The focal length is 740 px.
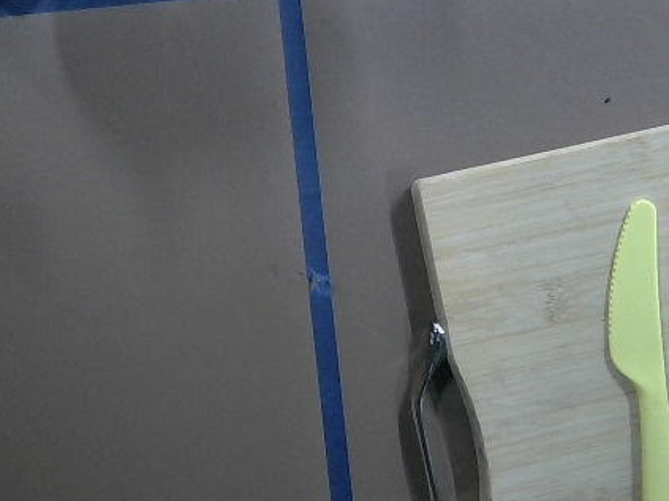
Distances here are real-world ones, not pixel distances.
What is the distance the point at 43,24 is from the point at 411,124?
6.47 inches

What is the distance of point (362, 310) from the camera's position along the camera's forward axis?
1.070 ft

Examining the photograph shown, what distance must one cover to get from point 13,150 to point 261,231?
11.2 cm

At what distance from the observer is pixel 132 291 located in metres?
0.32

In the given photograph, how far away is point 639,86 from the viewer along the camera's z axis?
0.33 metres

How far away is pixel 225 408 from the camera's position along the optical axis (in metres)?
0.33

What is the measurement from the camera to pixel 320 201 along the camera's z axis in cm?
32.3

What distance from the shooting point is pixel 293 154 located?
1.053 feet

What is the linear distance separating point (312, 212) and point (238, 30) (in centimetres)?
8.5

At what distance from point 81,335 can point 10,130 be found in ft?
0.31

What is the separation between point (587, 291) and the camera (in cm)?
31.7

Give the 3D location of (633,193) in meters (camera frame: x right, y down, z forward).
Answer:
(0.128, -0.025, 0.316)

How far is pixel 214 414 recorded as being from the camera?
0.33m

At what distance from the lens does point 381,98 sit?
0.32m

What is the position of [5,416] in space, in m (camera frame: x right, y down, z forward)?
(-0.143, 0.072, 0.320)

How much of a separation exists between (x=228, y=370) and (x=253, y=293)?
36 millimetres

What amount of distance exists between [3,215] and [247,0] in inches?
5.52

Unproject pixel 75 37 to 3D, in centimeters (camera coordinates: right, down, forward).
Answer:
(-11.1, -9.2, 31.4)
